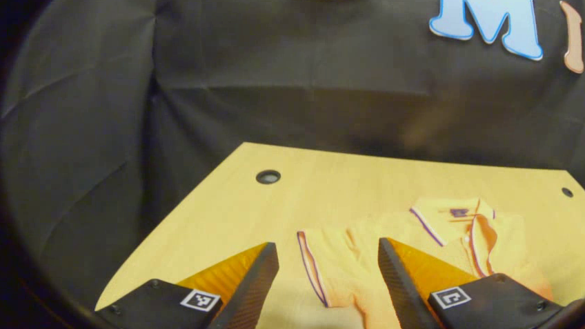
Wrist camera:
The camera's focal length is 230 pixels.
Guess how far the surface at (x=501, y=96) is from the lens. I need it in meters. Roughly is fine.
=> In this image, the depth of the surface at (x=501, y=96) is roughly 0.37 metres.
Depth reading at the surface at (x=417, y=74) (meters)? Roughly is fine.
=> Seen from the camera, the surface at (x=417, y=74) lies at a depth of 0.44 metres.
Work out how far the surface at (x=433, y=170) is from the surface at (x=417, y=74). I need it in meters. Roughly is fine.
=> Between the surface at (x=433, y=170) and the surface at (x=417, y=74), the distance is 0.29 metres.
